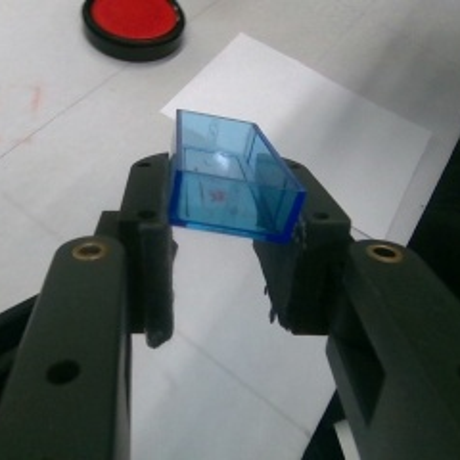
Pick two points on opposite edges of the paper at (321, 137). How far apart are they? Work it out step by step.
Physical size ≈ 14.8 cm
Endpoints: (205, 67), (405, 188)
Apparent size = √((405 - 205)² + (188 - 67)²) = 234 px
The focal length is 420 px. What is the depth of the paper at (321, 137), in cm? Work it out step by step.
Depth = focal length · physical size / apparent size = 420 · 14.8 / 234 = 26.6 cm
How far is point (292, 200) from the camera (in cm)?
8.3
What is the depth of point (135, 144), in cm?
23.6
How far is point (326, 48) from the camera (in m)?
0.306
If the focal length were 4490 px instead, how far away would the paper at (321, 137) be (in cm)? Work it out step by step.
Depth = focal length · physical size / apparent size = 4490 · 14.8 / 234 = 284.0 cm
